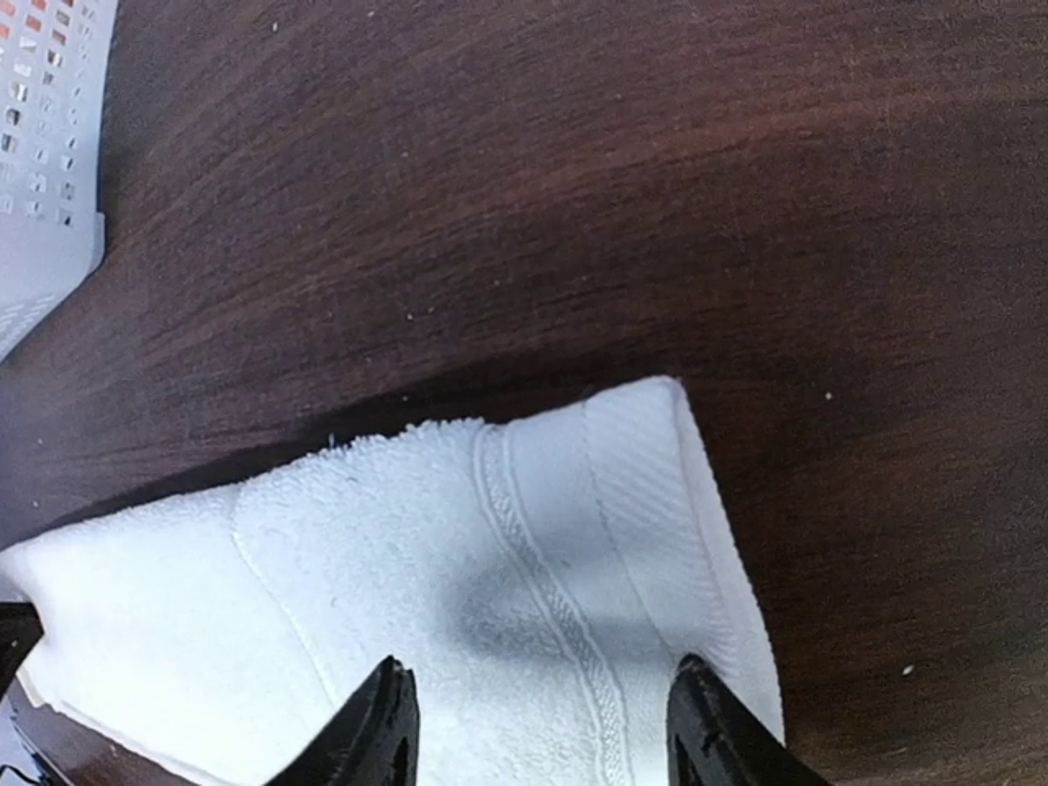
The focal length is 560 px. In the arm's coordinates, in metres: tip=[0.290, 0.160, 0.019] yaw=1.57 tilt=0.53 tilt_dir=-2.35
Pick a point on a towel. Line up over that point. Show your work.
Towel: pixel (541, 564)
Going straight down, the gripper lands at: (547, 678)
Offset right in the picture: about 0.000 m
Offset up in the picture: about 0.025 m
Picture right, in the arm's axes = (cos(yaw), sin(yaw)) = (cos(1.57), sin(1.57)) = (0.001, 1.000)
Picture up, in the arm's axes = (-sin(yaw), cos(yaw)) = (-1.000, 0.001)
Move = offset right * picture right + offset up * picture up = 0.000 * (0.001, 1.000) + 0.025 * (-1.000, 0.001) = (-0.025, 0.000) m
Goal = tip + move = (0.290, 0.160) + (-0.025, 0.000) = (0.265, 0.160) m
Distance to move = sqrt((-0.025)^2 + 0.000^2) = 0.025 m
Lined up before the move (within 0.02 m)? 0.025 >= 0.02, so no
